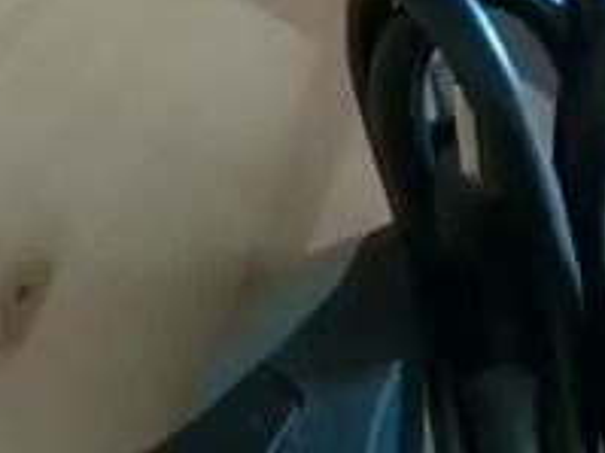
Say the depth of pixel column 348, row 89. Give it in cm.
Roughly 20.4 cm.
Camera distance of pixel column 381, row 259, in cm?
The depth is 10.1 cm.
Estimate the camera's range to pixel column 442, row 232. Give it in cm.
I'd estimate 9.4 cm.
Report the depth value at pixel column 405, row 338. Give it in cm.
8.2 cm.
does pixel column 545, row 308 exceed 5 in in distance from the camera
Nope
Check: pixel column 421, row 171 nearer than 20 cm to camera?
Yep
